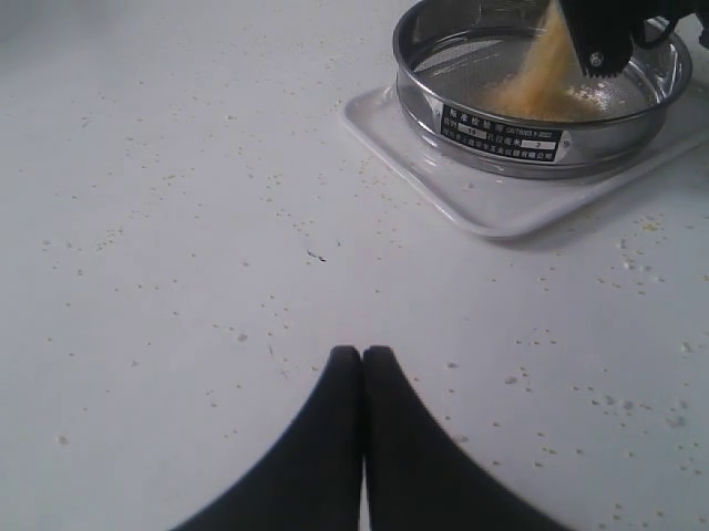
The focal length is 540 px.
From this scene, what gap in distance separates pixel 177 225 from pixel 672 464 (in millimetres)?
286

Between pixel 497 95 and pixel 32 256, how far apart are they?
1.068 ft

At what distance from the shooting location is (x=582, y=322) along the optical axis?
27.8 centimetres

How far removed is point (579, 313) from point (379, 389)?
8.63 inches

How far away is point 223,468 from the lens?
0.226 m

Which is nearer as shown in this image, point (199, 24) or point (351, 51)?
point (351, 51)

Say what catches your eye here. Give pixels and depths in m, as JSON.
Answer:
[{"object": "flat white tray", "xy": [499, 210], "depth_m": 0.340}, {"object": "speckled table", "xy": [166, 221], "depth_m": 0.346}, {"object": "sieve", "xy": [504, 136], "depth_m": 0.336}]

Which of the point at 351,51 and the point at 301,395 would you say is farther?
the point at 351,51

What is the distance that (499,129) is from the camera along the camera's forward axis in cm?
33.3

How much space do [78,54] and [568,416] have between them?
1.693ft

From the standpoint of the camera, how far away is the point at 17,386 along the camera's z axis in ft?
0.848

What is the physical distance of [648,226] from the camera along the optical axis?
0.329m

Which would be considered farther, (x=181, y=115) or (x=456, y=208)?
(x=181, y=115)

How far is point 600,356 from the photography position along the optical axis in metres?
0.262

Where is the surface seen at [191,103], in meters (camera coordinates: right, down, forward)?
(-0.132, -0.113, 0.449)

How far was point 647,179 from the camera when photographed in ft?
1.183

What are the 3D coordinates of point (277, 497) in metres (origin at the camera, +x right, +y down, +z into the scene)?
(-0.009, 0.030, 0.065)

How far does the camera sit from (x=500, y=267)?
30.9 centimetres
